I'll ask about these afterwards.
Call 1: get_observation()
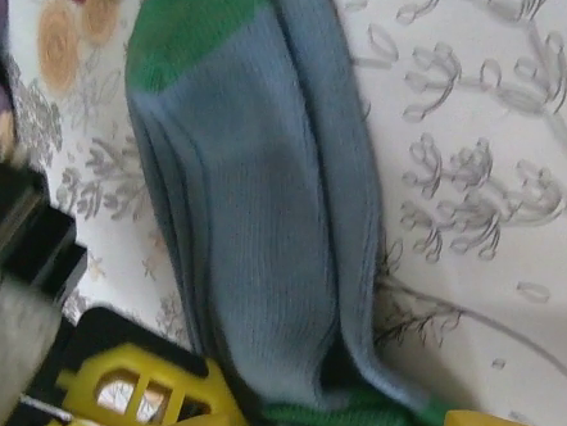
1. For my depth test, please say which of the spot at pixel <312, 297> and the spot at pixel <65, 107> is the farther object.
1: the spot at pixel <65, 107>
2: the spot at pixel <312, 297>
1
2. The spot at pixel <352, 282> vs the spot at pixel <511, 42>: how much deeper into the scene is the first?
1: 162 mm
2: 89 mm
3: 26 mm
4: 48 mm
3
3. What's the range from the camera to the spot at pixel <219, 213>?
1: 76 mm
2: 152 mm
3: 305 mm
2
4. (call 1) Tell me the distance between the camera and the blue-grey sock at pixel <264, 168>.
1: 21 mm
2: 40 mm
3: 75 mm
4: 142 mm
4
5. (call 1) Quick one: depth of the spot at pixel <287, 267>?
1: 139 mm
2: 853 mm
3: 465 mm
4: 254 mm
1
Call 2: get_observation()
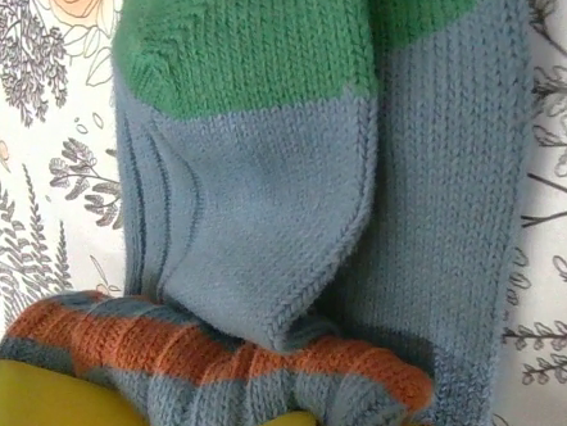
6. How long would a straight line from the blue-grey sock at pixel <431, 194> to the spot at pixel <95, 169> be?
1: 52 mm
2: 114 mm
2
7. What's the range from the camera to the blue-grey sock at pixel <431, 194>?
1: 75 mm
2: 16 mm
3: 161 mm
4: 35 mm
1
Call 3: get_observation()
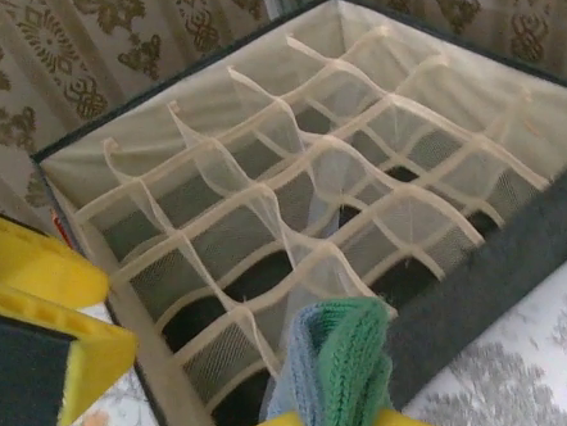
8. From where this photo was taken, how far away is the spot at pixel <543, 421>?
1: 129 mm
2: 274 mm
2
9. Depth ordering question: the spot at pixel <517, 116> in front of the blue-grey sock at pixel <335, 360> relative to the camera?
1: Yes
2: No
2
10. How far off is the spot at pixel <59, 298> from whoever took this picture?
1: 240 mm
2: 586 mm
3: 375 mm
1
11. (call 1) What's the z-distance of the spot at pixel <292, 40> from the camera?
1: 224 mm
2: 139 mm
2
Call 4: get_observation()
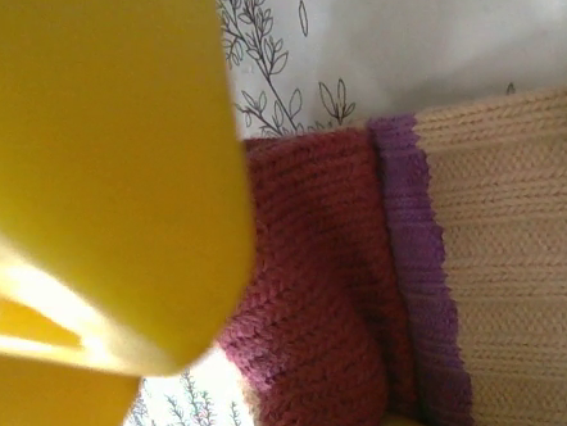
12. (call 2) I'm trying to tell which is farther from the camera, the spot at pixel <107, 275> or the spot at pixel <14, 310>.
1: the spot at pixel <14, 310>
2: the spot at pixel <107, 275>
1
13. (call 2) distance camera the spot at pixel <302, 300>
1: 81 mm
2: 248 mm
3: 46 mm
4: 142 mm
1
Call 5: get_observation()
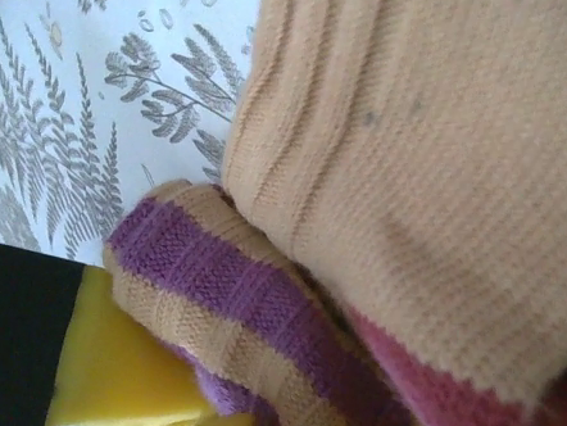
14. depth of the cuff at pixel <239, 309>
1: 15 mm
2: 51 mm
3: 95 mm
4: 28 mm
3
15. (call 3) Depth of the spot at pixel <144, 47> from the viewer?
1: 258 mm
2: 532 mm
2
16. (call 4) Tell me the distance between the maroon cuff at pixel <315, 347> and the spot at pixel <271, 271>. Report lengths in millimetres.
13 mm
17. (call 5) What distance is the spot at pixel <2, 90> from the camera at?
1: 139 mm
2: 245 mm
2
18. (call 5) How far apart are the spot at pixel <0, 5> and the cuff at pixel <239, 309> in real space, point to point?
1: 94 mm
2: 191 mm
2
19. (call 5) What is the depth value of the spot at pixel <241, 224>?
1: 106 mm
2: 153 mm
1
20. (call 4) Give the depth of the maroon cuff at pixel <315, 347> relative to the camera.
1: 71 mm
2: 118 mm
1
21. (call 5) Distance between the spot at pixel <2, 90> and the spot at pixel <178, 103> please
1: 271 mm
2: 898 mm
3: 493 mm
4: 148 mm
4
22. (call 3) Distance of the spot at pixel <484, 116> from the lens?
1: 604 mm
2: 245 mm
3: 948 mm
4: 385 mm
4
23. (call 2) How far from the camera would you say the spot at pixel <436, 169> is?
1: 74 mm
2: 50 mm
1
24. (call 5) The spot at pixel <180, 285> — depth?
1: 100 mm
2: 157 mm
1
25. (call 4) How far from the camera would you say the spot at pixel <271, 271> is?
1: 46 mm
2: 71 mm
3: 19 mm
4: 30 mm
2
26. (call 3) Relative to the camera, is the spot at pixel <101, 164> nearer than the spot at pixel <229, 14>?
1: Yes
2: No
1
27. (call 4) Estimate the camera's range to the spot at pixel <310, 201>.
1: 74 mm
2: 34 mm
1
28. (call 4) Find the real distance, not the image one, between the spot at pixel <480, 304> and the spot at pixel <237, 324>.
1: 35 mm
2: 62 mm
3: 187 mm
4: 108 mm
1
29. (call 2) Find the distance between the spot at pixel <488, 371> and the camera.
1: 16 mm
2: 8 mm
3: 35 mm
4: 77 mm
4
